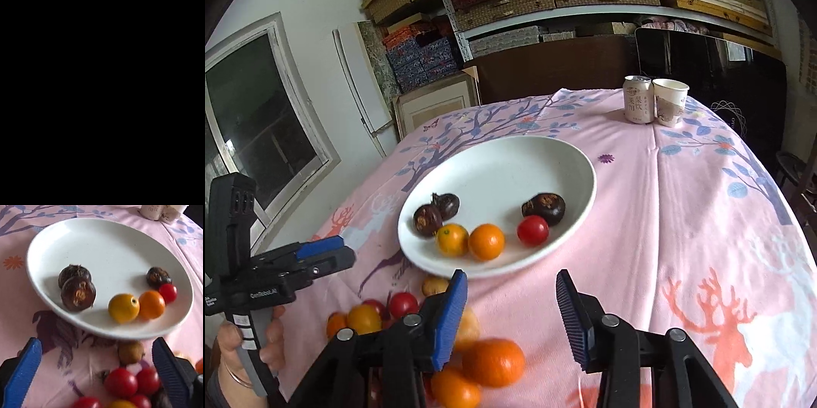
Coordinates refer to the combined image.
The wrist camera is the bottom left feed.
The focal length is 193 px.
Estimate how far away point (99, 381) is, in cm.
18.7
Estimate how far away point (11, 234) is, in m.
0.33
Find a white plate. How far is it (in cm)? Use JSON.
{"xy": [99, 243], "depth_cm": 35.2}
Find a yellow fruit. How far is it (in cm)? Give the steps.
Position in the image: (123, 307)
Edge pixels: (108, 308), (139, 308)
Apparent size = 139 - 108 = 31 px
Physical size ~ 3.6 cm
Depth = focal length * physical size / apparent size = 193 * 3.6 / 31 = 22.4 cm
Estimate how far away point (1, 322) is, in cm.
20.6
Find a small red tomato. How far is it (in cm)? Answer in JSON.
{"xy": [168, 292], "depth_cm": 26.7}
